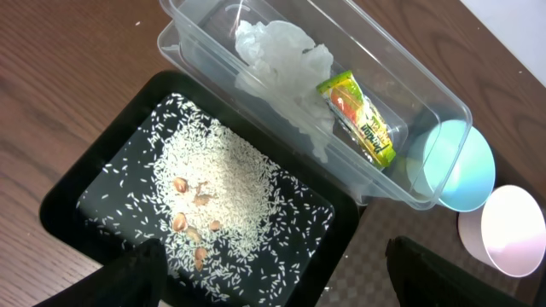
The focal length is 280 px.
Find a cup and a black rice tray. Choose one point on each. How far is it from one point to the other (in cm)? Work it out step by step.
Cup: pixel (501, 229), depth ≈ 40.8 cm
Black rice tray: pixel (171, 182), depth ≈ 30.0 cm
Offset in the image plane ≈ 45.6 cm
Depth offset = 40.8 - 30.0 = 10.8 cm
Total distance = √(offset in the image plane² + depth offset²) = √(45.6² + 10.8²) = 46.9 cm
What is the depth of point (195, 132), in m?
0.32
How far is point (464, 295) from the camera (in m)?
0.06
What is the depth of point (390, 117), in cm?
38.1
